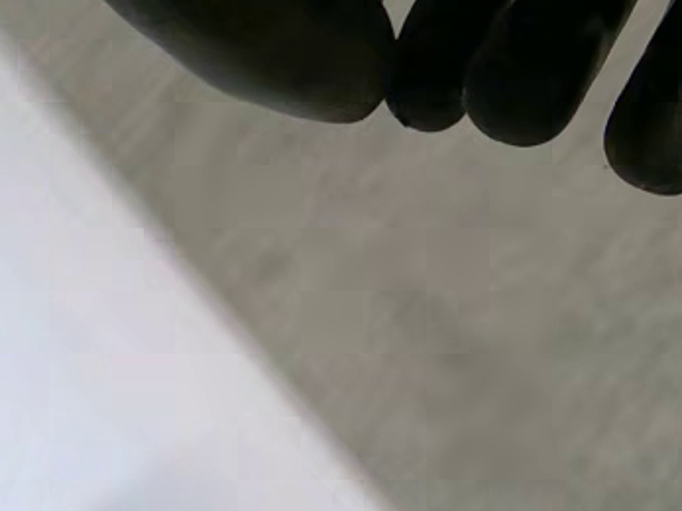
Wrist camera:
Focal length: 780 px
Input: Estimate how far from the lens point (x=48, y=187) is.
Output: Maybe 72.8 centimeters.
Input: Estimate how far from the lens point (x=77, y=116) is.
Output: Maybe 81.8 centimeters.
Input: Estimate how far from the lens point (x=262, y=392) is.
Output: Maybe 74.9 centimeters.
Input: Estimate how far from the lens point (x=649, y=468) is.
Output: Maybe 67.2 centimeters.
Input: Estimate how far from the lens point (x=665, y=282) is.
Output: Maybe 64.1 centimeters.
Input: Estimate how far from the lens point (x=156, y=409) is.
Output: Maybe 62.9 centimeters.
